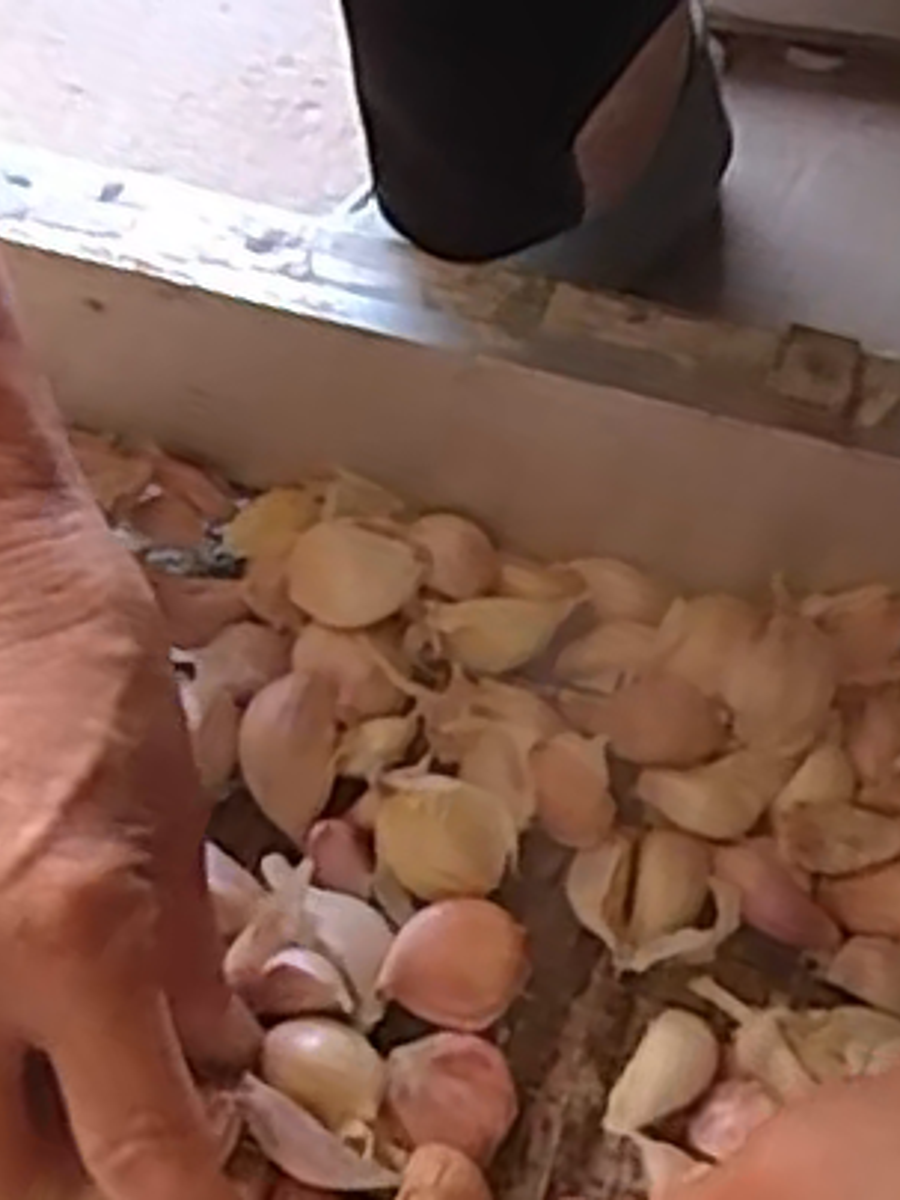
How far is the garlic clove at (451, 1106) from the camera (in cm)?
34.5
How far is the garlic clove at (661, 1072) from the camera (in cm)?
34.8
